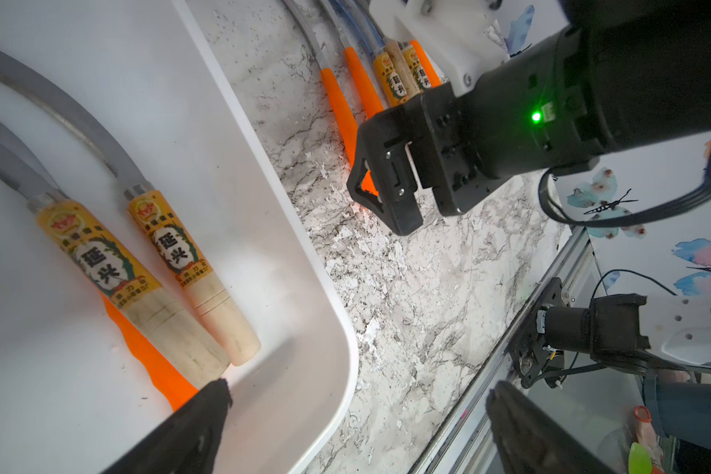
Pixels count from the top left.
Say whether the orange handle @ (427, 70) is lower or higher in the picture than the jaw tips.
higher

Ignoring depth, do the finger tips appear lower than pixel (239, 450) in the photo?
no

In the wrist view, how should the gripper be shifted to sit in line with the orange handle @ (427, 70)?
right: 4.0 in, up: 4.7 in

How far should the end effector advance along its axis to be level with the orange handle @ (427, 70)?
approx. 13.7 in

